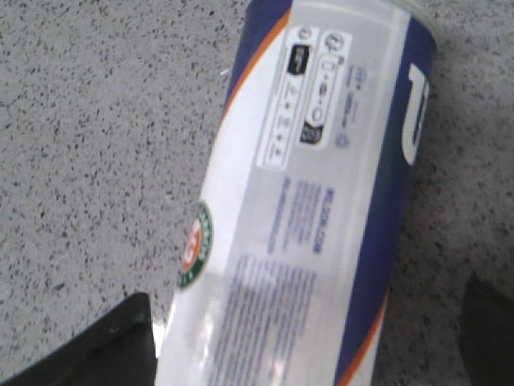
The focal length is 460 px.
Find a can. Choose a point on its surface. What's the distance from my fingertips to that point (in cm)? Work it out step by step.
Where the fingertips would meet: pixel (310, 321), depth ≈ 11.7 cm
Can: pixel (275, 320), depth ≈ 13.6 cm
Forward = object depth - fingertip depth = 13.6 - 11.7 = 1.9 cm
Right of the fingertips ≈ -1.0 cm
Down from the fingertips ≈ 0.5 cm
Straight-line distance = √(forward² + right² + down²) = √(1.9² + (-1.0)² + 0.5²) = 2.2 cm
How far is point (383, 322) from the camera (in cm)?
19.8
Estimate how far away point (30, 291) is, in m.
0.228
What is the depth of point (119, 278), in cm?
22.1
